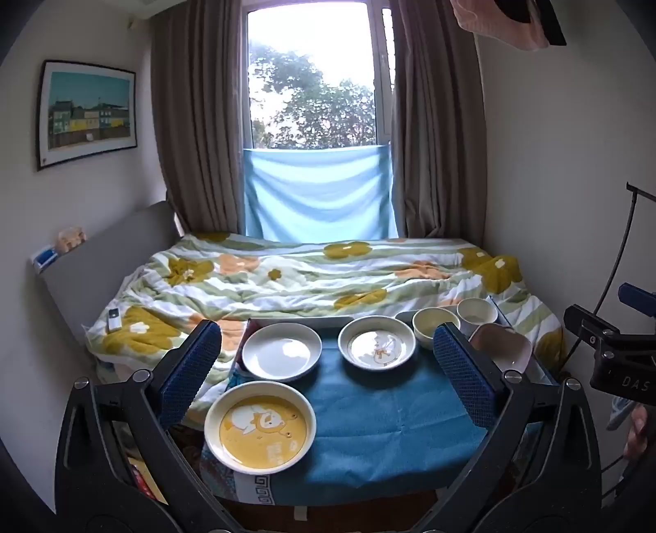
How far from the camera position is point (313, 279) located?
119.6 cm

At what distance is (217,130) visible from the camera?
132.2 centimetres

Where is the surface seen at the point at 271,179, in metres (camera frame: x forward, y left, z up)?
(1.634, 0.386, 0.481)

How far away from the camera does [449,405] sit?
37.4cm

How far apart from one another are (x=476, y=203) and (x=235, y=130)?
162.1 centimetres

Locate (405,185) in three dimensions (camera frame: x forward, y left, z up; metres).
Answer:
(1.556, -0.501, 0.429)

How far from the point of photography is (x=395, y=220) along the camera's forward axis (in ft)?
5.809

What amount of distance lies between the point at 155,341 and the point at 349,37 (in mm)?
2017

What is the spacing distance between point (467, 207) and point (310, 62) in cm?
144.3

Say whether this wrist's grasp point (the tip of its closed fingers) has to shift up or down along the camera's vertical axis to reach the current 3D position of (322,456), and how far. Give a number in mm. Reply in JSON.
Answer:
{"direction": "down", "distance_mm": 303}

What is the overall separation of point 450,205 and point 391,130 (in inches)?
24.36

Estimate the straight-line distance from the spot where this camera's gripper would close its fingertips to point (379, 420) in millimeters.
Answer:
375

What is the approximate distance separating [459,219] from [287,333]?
1445 mm

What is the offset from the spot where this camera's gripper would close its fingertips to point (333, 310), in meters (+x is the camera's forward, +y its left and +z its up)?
(0.860, -0.018, -0.202)

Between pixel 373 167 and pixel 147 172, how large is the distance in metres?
1.514

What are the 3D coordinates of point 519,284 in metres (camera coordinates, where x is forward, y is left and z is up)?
(0.896, -0.863, -0.153)

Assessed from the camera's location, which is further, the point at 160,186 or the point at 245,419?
the point at 160,186

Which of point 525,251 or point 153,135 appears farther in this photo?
point 153,135

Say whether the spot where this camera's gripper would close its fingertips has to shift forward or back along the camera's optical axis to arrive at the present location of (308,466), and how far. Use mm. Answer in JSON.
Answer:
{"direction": "forward", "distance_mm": 163}

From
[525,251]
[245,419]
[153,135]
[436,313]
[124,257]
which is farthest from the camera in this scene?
[153,135]

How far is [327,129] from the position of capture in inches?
61.23

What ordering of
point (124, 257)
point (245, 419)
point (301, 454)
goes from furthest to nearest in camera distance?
1. point (124, 257)
2. point (245, 419)
3. point (301, 454)

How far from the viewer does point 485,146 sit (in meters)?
1.329

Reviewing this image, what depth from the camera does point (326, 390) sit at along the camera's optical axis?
45.0 centimetres

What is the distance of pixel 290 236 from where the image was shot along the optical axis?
1.769 metres

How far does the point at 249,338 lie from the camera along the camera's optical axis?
1.805 feet

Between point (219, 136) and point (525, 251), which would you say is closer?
point (525, 251)
